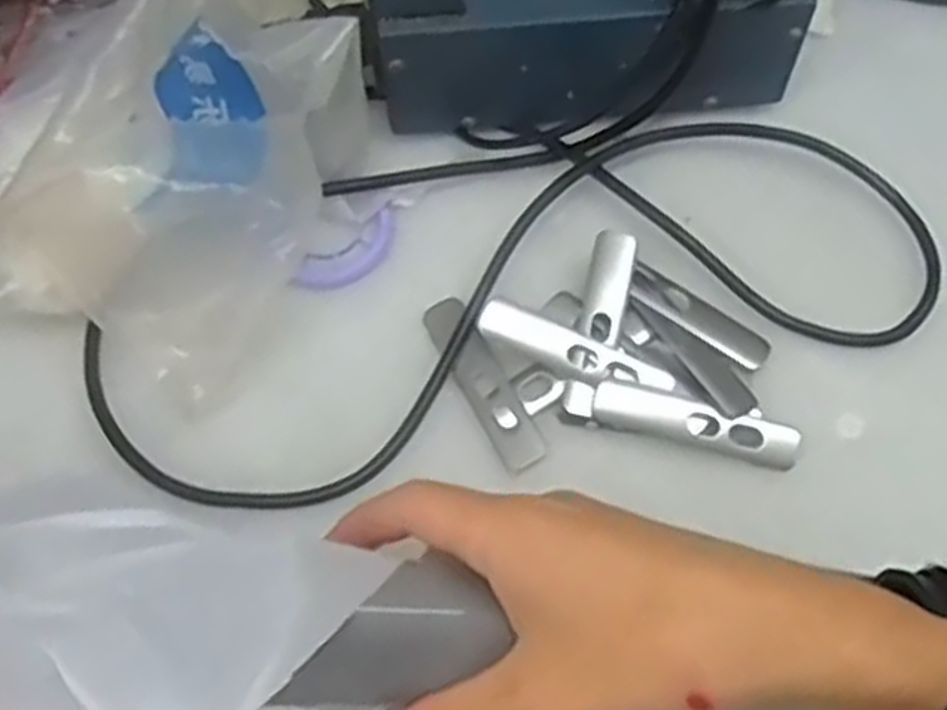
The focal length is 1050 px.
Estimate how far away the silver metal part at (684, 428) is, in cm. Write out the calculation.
Edge pixels: (593, 399), (798, 449)
Actual span ≈ 8.1 cm
Apparent span = sqrt((798 - 593)^2 + (449 - 399)^2) = 211 px
Distance = focal length * actual span / apparent span = 1050 * 8.1 / 211 = 40.3 cm
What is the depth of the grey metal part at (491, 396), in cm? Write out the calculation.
Edge pixels: (437, 303), (532, 466)
Actual span ≈ 7.4 cm
Apparent span = sqrt((532 - 437)^2 + (466 - 303)^2) = 189 px
Distance = focal length * actual span / apparent span = 1050 * 7.4 / 189 = 41.1 cm
